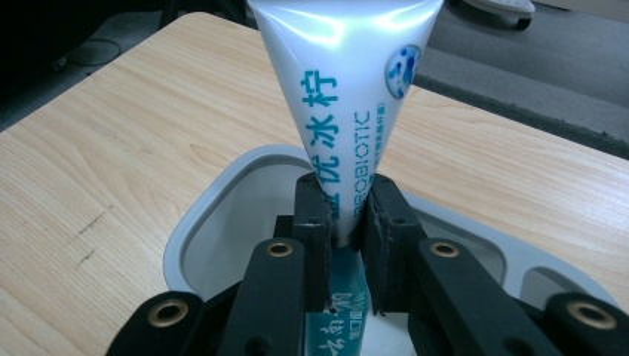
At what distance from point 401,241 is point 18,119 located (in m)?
1.485

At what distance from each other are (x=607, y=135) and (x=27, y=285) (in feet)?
4.974

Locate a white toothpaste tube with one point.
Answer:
(344, 89)

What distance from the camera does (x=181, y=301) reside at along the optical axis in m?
0.059

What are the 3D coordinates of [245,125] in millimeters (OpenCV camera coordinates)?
(-64, -50, 304)

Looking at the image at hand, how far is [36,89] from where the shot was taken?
1182 mm

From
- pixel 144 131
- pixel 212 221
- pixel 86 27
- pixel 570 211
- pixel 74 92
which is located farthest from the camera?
pixel 86 27

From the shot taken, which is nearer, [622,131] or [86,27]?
[622,131]

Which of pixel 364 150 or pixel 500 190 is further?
pixel 500 190

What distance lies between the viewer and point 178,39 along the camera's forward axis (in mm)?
382

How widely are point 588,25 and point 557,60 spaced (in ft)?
1.214

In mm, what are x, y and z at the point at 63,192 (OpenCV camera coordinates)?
(-203, 12, 259)

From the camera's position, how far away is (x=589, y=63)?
133.8cm

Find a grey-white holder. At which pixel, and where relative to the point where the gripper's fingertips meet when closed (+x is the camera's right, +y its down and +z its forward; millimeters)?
[193,229], offset (-55, 13, 11)

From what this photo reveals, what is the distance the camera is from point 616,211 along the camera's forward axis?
0.258 meters

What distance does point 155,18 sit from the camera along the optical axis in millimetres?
1422

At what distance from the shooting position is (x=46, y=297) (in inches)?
8.37

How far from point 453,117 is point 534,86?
47.85 inches

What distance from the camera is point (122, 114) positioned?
310mm
